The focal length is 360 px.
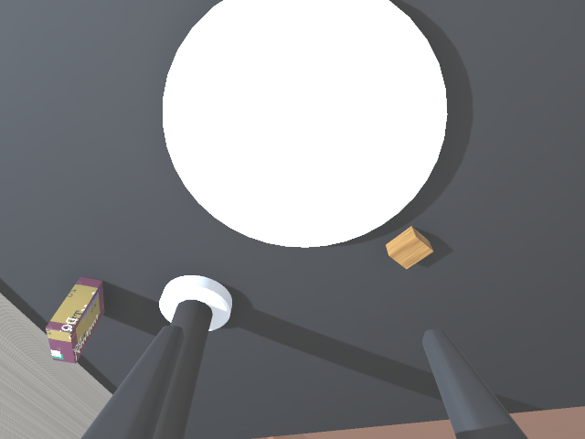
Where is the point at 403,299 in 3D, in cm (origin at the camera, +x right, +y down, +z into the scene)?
(14.3, 10.3, 46.1)

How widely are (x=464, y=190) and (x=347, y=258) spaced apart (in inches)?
5.72

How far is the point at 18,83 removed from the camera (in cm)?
30.8

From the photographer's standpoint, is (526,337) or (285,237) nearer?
(285,237)

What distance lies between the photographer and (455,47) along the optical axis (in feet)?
0.927

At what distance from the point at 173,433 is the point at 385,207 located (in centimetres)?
28.6

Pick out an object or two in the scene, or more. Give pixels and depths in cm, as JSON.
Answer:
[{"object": "plate", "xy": [304, 116], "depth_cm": 31.5}, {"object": "block", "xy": [409, 248], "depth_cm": 38.5}, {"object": "box", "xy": [76, 320], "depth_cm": 40.2}]

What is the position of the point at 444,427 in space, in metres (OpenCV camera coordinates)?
(0.974, 1.330, 2.282)

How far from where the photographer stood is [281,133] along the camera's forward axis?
1.067ft

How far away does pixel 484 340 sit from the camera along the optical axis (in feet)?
1.668

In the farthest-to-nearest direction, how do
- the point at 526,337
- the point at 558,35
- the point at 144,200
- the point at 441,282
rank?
1. the point at 526,337
2. the point at 441,282
3. the point at 144,200
4. the point at 558,35

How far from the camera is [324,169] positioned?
34.6 cm

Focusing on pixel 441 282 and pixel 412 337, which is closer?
pixel 441 282

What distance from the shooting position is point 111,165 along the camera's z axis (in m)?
0.353

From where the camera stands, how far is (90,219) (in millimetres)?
394

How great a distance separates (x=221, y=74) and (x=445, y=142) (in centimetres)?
20.9

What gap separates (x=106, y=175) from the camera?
36.0 centimetres

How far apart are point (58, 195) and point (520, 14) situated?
17.72 inches
